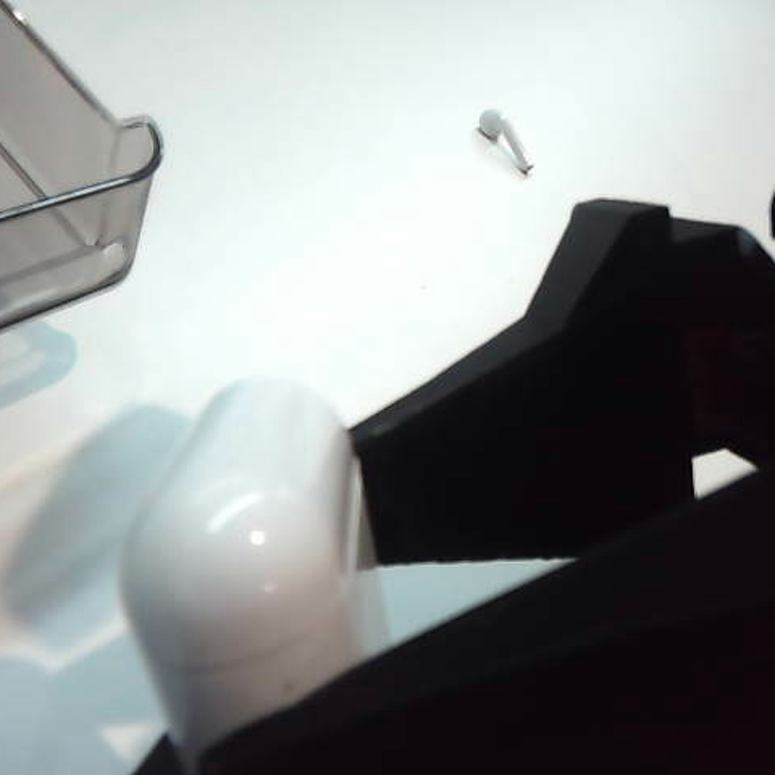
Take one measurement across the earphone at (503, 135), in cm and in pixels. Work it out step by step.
Real size ≈ 4.2 cm
Endpoints: (481, 113), (533, 165)
Size in pixels = √((533 − 481)² + (165 − 113)²) = 74 px
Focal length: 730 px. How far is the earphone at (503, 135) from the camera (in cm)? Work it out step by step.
Distance = focal length × real size ÷ size in pixels = 730 × 4.2 ÷ 74 = 41.4 cm
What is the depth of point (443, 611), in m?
0.240
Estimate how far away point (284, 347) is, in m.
0.277
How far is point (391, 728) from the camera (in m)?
0.062
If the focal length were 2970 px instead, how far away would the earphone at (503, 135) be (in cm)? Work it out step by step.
Distance = focal length × real size ÷ size in pixels = 2970 × 4.2 ÷ 74 = 168.6 cm
